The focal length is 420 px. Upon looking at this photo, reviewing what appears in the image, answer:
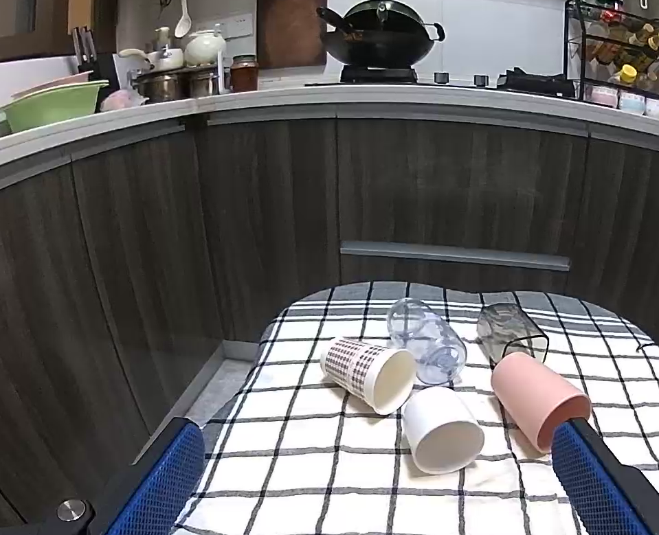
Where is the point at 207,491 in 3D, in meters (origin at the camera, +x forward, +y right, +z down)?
(0.342, -0.119, 0.204)

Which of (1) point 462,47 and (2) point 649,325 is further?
(1) point 462,47

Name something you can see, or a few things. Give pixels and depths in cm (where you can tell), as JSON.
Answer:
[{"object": "clear cup", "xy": [426, 340]}, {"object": "pink cup", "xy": [539, 409], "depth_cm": 34.7}, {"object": "white cup", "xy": [442, 430], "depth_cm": 33.3}, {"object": "dark glass", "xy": [510, 330]}, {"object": "patterned cup", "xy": [367, 373], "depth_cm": 41.9}]

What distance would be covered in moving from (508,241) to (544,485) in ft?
2.437

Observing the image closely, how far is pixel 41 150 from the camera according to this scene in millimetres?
559

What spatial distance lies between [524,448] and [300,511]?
232 mm

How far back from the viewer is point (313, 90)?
0.915m

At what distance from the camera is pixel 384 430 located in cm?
41.4

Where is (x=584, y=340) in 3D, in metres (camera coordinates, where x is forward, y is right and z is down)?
(0.532, 0.372, 0.103)

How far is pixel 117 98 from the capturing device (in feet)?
3.770

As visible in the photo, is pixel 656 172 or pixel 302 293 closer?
pixel 656 172

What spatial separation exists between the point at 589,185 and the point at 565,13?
78.4 centimetres

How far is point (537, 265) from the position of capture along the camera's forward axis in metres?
0.962

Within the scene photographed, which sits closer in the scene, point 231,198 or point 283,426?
point 283,426

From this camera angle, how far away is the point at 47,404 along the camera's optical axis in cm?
60.7

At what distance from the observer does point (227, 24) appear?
1.421 meters

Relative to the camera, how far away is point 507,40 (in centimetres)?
123.7

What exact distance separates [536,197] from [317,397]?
28.99 inches
